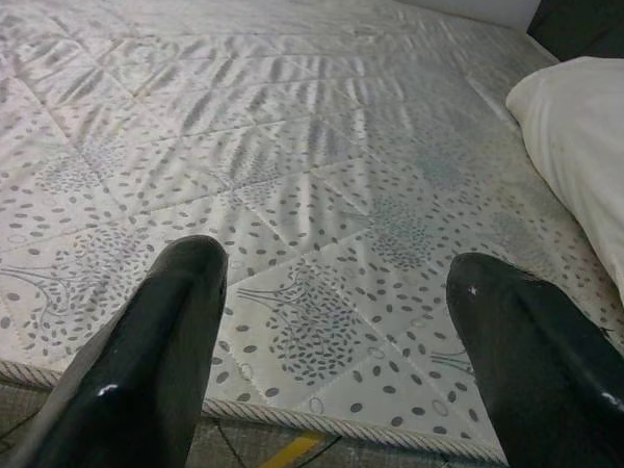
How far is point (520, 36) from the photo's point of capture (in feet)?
3.817

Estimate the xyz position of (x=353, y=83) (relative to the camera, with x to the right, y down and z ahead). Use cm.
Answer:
(6.4, -23.1, 65.2)

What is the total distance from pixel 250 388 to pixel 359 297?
0.110 metres

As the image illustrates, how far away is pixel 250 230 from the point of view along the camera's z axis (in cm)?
34.8

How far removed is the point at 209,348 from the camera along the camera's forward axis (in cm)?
9.0

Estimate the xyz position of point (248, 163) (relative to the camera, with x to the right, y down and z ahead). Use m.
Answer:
(-0.063, -0.069, 0.421)

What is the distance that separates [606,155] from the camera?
0.454 meters

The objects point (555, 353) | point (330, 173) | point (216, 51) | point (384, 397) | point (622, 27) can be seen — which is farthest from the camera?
point (622, 27)

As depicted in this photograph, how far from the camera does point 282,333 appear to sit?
0.279m

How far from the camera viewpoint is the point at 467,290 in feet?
0.301

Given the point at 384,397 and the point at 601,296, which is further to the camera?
the point at 601,296

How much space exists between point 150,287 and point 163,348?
15 mm

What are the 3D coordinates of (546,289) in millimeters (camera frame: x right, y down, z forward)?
(41, 10, 73)

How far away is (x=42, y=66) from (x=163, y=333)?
54.9 cm

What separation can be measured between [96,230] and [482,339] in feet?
0.985

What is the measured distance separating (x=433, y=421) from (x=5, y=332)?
0.843 ft

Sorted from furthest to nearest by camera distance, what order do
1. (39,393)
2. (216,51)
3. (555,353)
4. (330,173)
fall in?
1. (216,51)
2. (330,173)
3. (39,393)
4. (555,353)

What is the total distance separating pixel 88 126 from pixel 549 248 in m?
0.484

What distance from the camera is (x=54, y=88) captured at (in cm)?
45.0

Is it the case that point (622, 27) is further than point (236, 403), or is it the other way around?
point (622, 27)

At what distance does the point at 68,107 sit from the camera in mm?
429

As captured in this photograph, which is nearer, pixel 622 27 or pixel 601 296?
pixel 601 296

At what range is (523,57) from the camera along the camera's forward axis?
1014 mm
